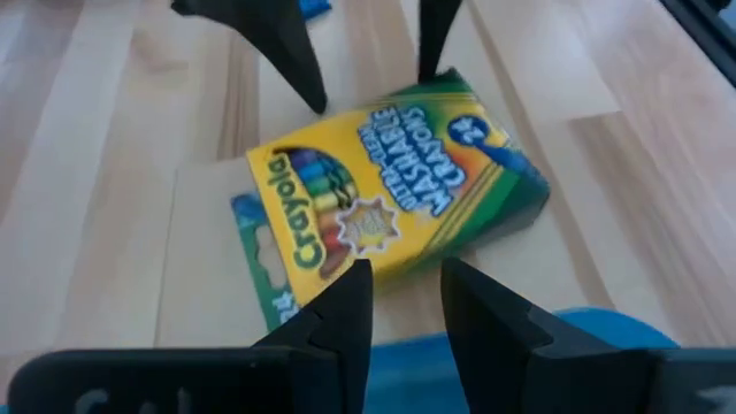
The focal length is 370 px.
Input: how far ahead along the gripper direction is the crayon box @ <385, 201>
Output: 35 millimeters along the approach axis.
